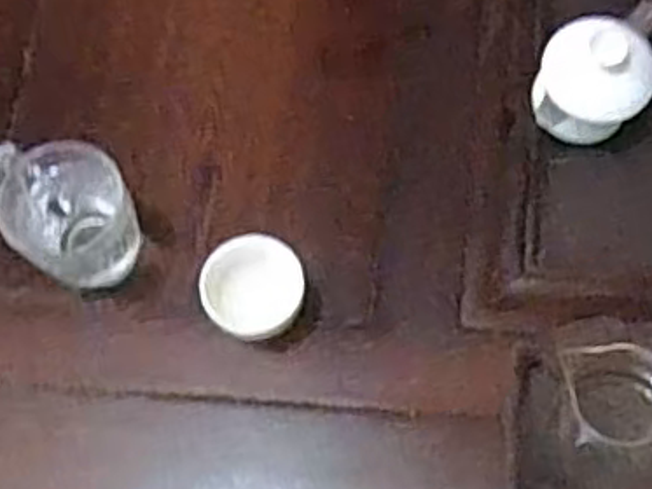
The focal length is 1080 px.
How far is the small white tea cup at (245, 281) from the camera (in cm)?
69.7
